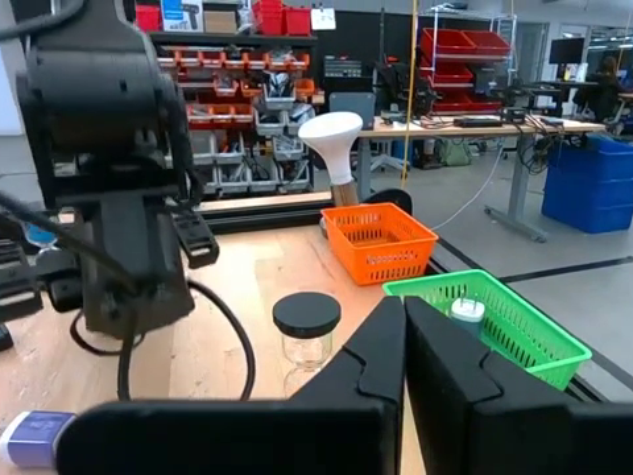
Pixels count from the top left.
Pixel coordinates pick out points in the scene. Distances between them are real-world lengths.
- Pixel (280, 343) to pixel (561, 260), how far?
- 279.4 centimetres
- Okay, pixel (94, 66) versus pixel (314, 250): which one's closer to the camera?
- pixel (94, 66)
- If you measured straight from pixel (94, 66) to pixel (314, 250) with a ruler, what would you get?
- 44.8 centimetres
